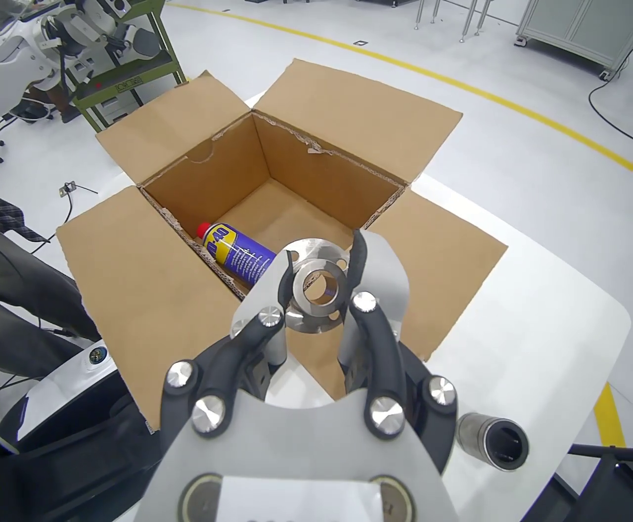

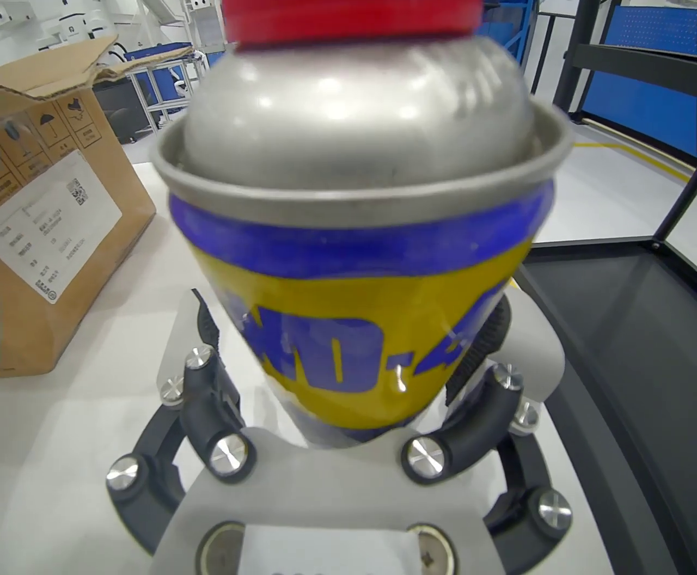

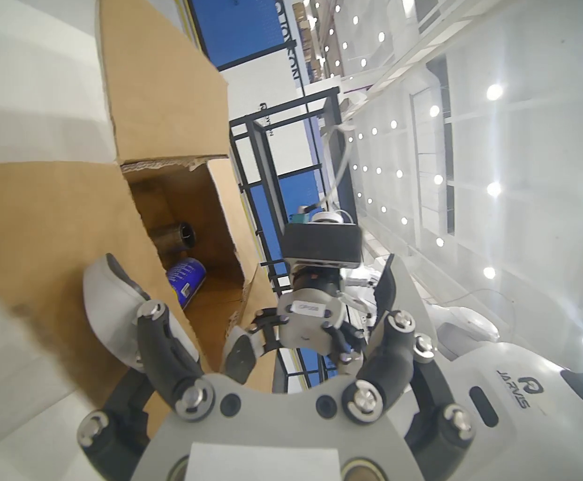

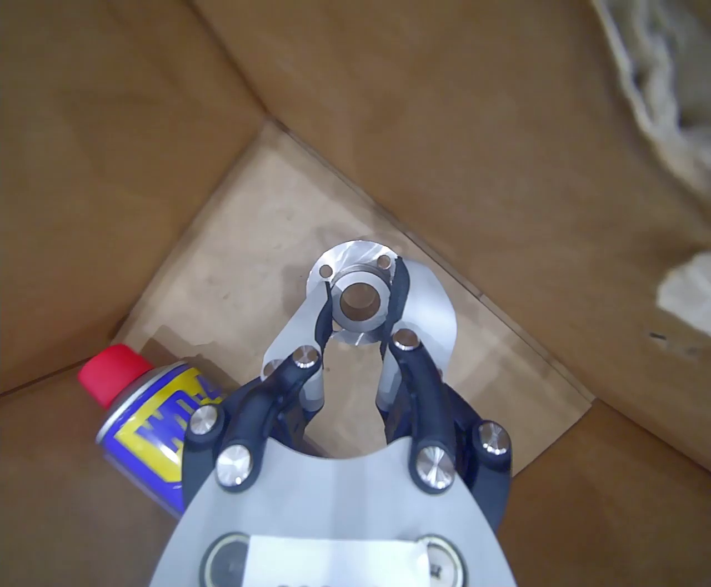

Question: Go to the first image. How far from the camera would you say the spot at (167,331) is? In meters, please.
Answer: ~0.22 m.

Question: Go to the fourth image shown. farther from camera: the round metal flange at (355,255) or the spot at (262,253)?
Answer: The spot at (262,253).

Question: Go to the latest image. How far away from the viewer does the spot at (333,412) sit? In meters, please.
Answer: ~0.18 m.

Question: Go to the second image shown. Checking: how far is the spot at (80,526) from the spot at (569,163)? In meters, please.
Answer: ~2.68 m.

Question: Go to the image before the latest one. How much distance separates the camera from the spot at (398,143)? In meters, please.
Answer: ~5.29 m.

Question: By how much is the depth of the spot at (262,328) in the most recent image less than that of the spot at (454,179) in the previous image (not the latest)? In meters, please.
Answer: 4.38 m.

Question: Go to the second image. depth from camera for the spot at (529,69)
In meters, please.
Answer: ~2.25 m.

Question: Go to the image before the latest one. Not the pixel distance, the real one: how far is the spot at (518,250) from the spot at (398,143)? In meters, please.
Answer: ~3.16 m.

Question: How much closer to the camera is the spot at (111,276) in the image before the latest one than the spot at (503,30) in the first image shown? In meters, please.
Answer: 2.12 m.

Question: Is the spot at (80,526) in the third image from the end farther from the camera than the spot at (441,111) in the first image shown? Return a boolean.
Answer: False

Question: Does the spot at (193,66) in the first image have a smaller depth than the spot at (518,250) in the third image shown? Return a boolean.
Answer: True

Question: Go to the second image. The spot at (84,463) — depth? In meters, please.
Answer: ~0.14 m.

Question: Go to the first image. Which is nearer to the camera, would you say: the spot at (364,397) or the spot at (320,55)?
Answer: The spot at (364,397).

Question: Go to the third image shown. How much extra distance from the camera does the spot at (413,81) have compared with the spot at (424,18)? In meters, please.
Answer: ~0.96 m.

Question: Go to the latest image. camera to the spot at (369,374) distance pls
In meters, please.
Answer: ~0.17 m.

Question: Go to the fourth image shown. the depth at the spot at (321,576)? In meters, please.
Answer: ~0.04 m.

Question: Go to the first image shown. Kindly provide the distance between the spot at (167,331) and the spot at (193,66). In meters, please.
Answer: ~3.01 m.

